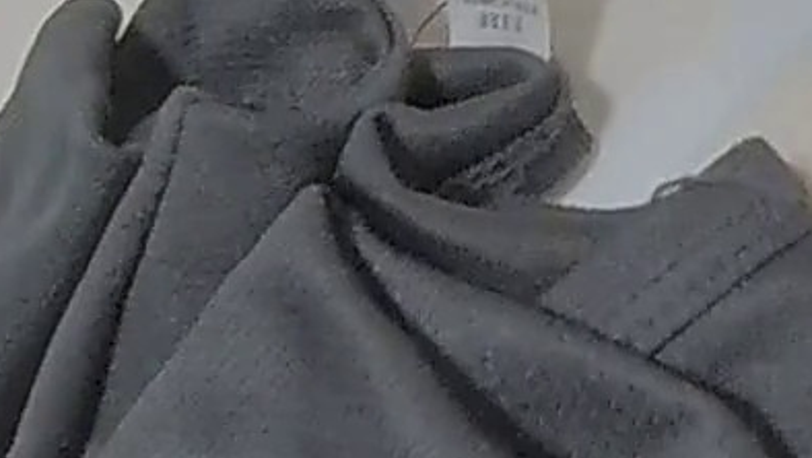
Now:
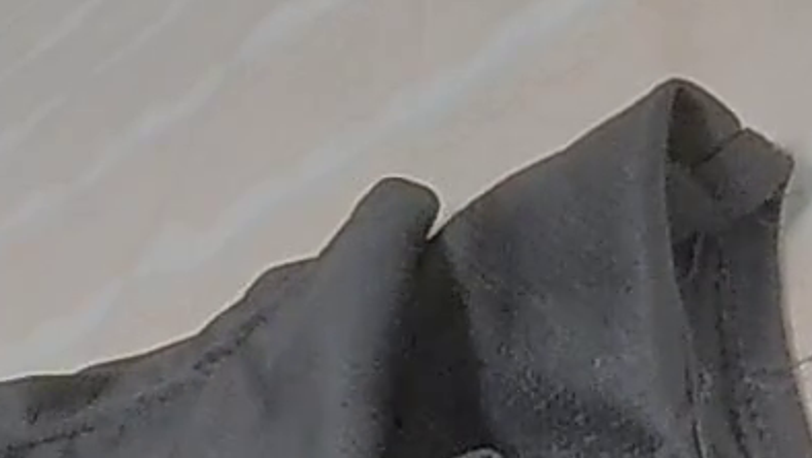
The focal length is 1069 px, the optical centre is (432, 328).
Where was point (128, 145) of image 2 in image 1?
out of view
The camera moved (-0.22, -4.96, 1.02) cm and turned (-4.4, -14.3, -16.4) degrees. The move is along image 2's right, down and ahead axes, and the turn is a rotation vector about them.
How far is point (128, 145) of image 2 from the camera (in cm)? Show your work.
Match in image 1: out of view, so can't triangulate
Depth ~ 34.6 cm
